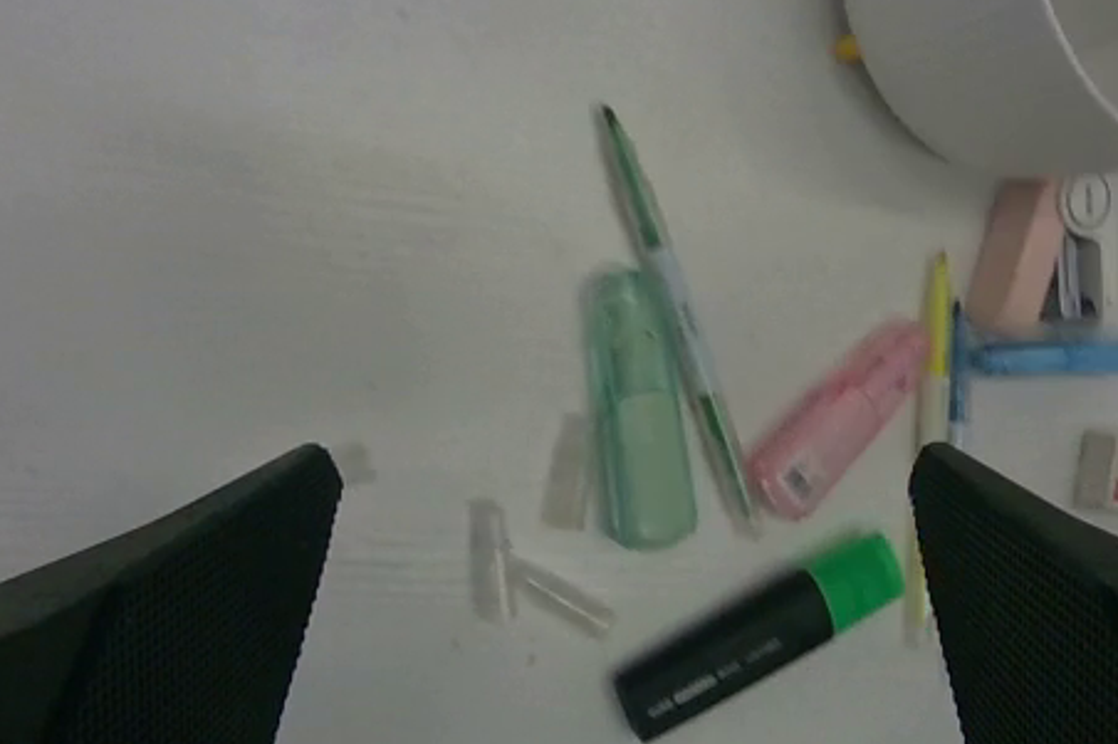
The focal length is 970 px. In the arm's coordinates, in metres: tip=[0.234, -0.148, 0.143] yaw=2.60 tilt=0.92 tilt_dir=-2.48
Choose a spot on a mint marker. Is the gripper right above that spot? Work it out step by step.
Mint marker: pixel (842, 584)
Going straight down, the gripper lands at: (415, 443)
Offset right in the image ≈ 0.139 m
Offset up in the image ≈ -0.051 m
Image right, in the arm's axes = (cos(yaw), sin(yaw)) = (cos(2.60), sin(2.60)) = (-0.857, 0.516)
Image up, in the arm's axes = (-sin(yaw), cos(yaw)) = (-0.516, -0.857)
Move = offset right × image right + offset up × image up = 0.139 × (-0.857, 0.516) + (-0.051) × (-0.516, -0.857) = (-0.093, 0.115) m
Goal = tip + move = (0.234, -0.148) + (-0.093, 0.115) = (0.141, -0.033) m
Length of the move = √((-0.093)² + 0.115²) = 0.148 m
Lined up (within 0.02 m)? 0.148 ≥ 0.02, so no
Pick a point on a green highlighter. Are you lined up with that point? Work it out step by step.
Green highlighter: pixel (644, 468)
Going straight down, the gripper lands at: (415, 443)
Offset right in the image ≈ 0.066 m
Offset up in the image ≈ -0.008 m
Image right, in the arm's axes = (cos(yaw), sin(yaw)) = (cos(2.60), sin(2.60)) = (-0.857, 0.516)
Image up, in the arm's axes = (-sin(yaw), cos(yaw)) = (-0.516, -0.857)
Move = offset right × image right + offset up × image up = 0.066 × (-0.857, 0.516) + (-0.008) × (-0.516, -0.857) = (-0.052, 0.041) m
Goal = tip + move = (0.234, -0.148) + (-0.052, 0.041) = (0.182, -0.107) m
Length of the move = √((-0.052)² + 0.041²) = 0.066 m
Lined up (within 0.02 m)? 0.066 ≥ 0.02, so no
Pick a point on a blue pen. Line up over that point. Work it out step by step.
Blue pen: pixel (1047, 357)
Going straight down, the gripper lands at: (415, 443)
Offset right in the image ≈ 0.227 m
Offset up in the image ≈ 0.026 m
Image right, in the arm's axes = (cos(yaw), sin(yaw)) = (cos(2.60), sin(2.60)) = (-0.857, 0.516)
Image up, in the arm's axes = (-sin(yaw), cos(yaw)) = (-0.516, -0.857)
Move = offset right × image right + offset up × image up = 0.227 × (-0.857, 0.516) + 0.026 × (-0.516, -0.857) = (-0.208, 0.095) m
Goal = tip + move = (0.234, -0.148) + (-0.208, 0.095) = (0.026, -0.053) m
Length of the move = √((-0.208)² + 0.095²) = 0.229 m
Lined up already (within 0.02 m)? 0.229 ≥ 0.02, so no
